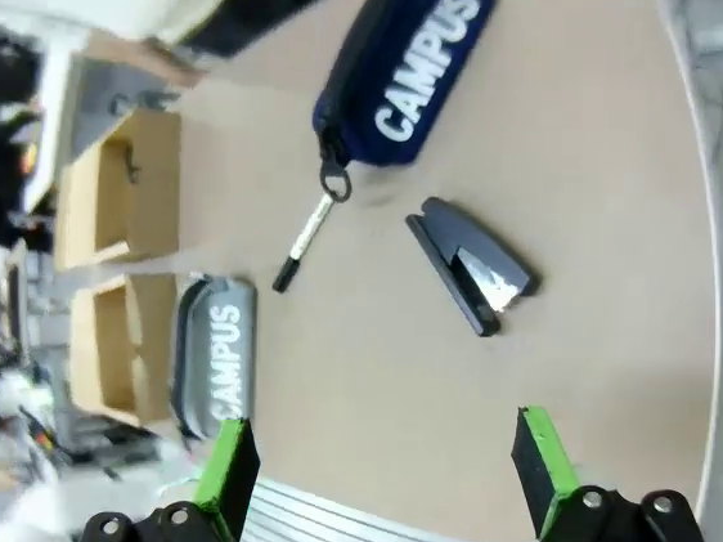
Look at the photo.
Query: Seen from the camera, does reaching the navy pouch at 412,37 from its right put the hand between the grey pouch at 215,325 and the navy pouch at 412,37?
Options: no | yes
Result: no
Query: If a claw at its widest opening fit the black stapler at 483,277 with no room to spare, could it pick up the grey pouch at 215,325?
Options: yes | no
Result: no
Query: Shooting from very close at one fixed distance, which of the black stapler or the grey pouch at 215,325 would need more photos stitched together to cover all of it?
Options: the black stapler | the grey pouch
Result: the grey pouch
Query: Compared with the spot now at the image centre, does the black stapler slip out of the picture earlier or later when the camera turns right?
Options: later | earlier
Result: later
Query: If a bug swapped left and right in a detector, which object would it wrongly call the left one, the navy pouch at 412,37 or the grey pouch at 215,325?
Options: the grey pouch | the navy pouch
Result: the navy pouch
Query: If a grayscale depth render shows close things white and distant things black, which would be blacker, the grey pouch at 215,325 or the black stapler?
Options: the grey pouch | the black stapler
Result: the grey pouch
